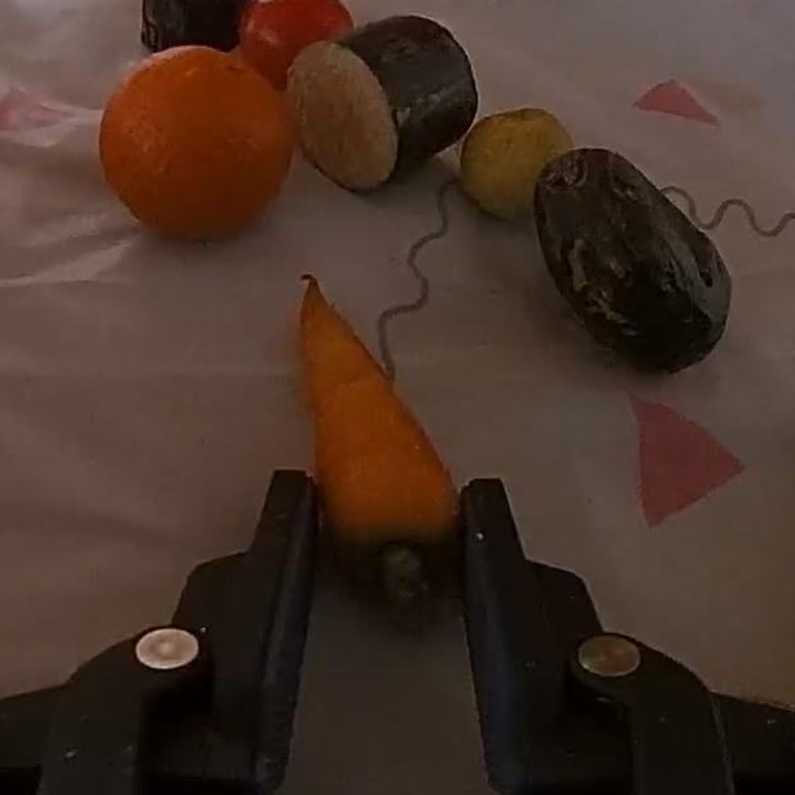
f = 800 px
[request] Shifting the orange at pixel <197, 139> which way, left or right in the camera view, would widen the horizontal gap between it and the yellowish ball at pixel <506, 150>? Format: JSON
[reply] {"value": "left"}
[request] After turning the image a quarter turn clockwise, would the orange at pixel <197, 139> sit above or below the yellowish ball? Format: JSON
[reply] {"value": "above"}
